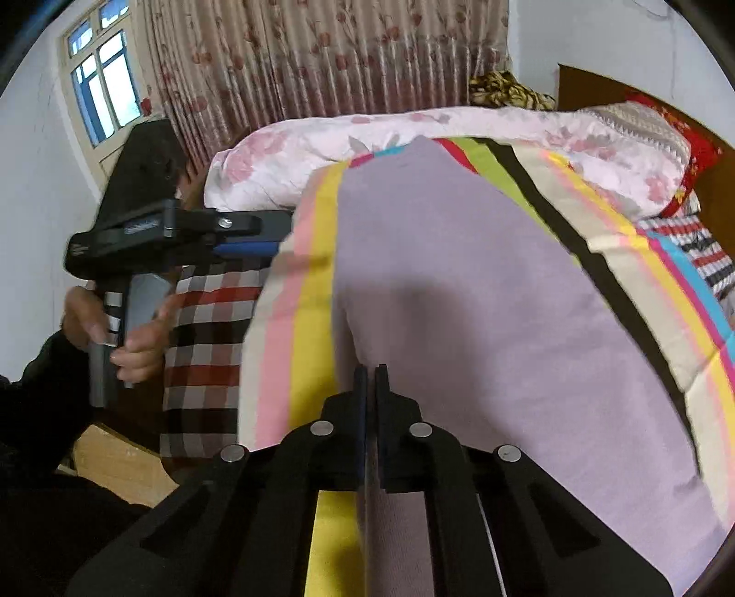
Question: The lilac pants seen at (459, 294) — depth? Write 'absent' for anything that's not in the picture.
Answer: around 19.1 centimetres

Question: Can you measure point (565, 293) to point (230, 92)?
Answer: around 197.1 centimetres

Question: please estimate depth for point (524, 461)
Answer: around 6.3 centimetres

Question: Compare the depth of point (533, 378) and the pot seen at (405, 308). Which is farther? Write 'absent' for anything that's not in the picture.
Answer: absent

